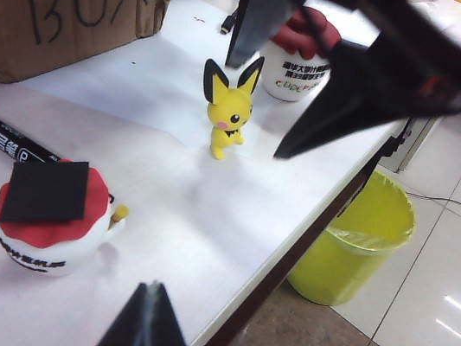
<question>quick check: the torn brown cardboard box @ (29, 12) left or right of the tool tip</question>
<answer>left</answer>
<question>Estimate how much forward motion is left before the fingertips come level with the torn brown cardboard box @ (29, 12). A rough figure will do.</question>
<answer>approx. 24 centimeters</answer>
